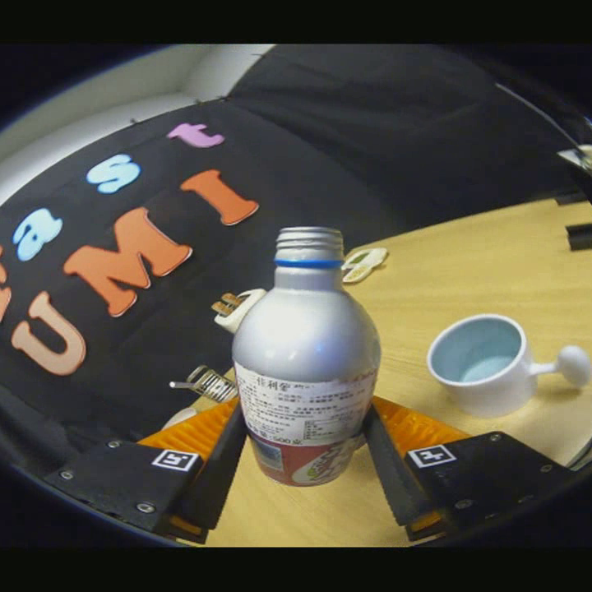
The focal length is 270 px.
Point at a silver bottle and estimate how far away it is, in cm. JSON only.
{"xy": [306, 345], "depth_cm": 8.9}
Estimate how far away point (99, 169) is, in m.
0.506
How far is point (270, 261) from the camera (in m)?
0.724
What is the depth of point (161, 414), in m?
0.651
